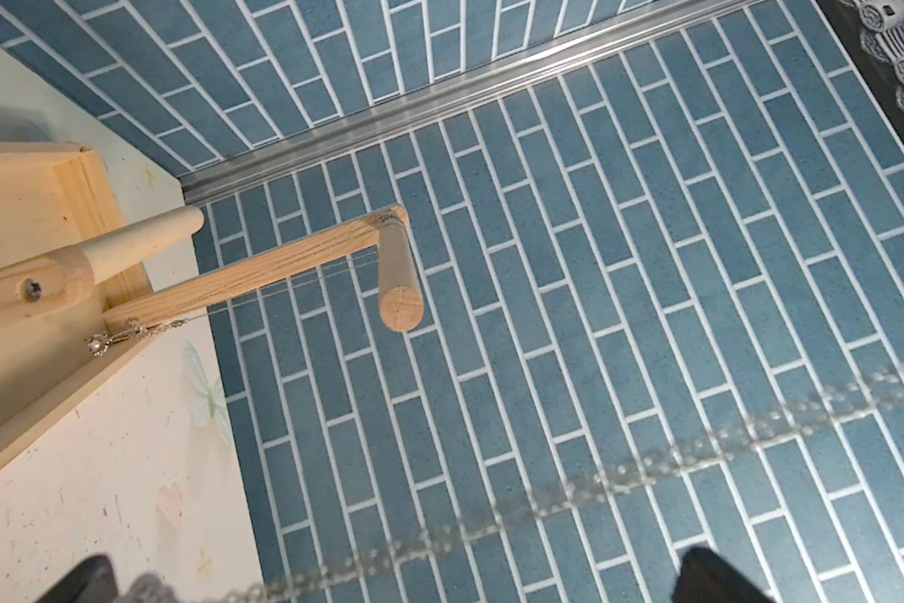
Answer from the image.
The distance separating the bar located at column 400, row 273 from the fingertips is 15.6 cm.
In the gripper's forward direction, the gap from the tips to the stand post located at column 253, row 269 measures 28.8 cm.
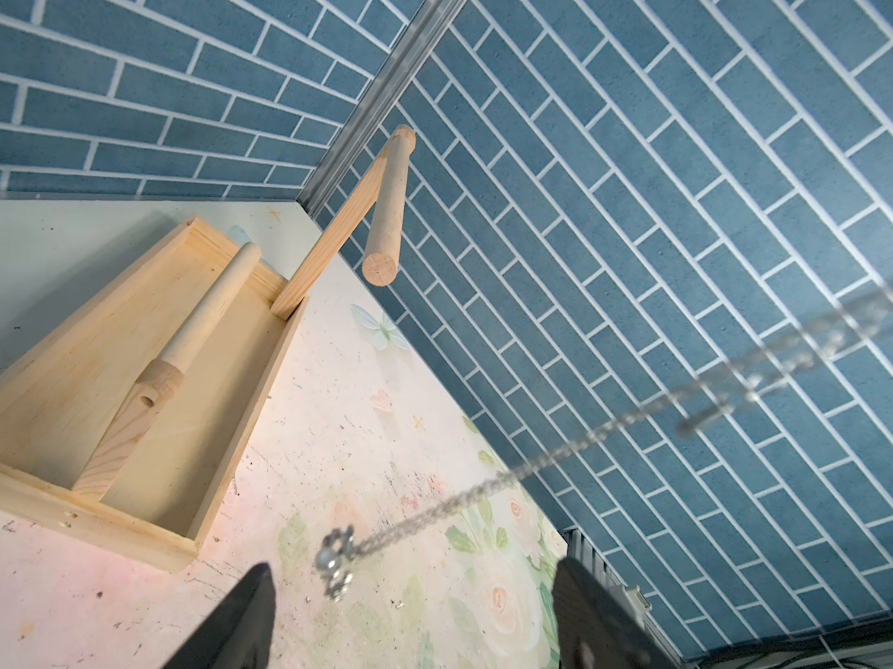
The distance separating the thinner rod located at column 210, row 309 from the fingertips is 19.6 cm.
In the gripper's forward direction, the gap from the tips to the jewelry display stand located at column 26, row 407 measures 15.8 cm.
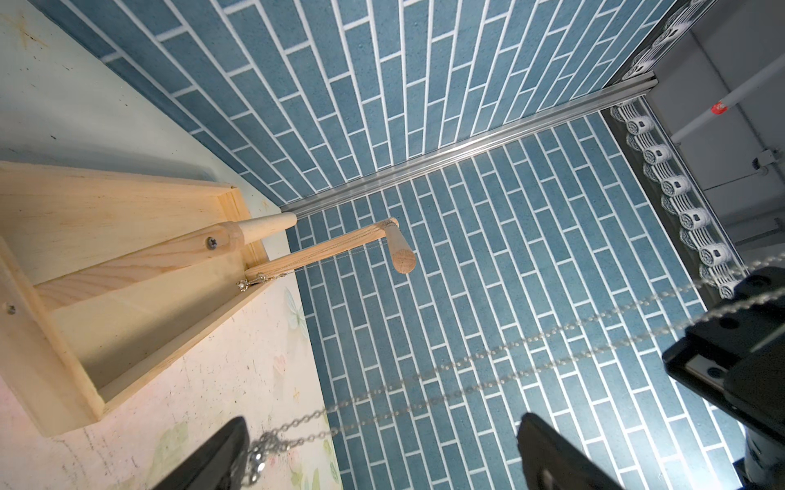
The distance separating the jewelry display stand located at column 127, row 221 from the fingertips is 30.6 cm.
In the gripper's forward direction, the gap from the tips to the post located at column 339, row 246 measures 30.5 cm.
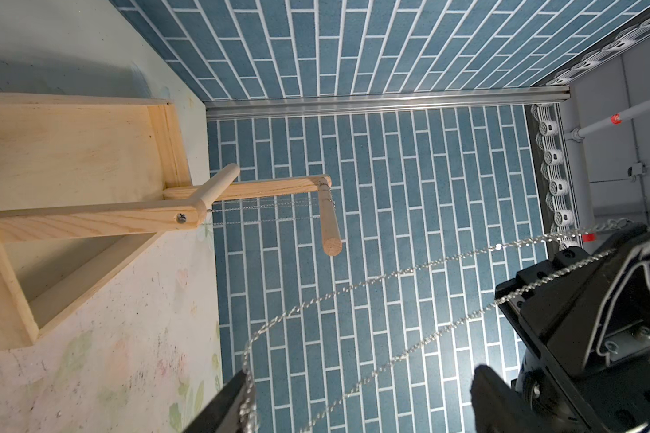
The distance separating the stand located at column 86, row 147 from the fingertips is 36.5 cm.
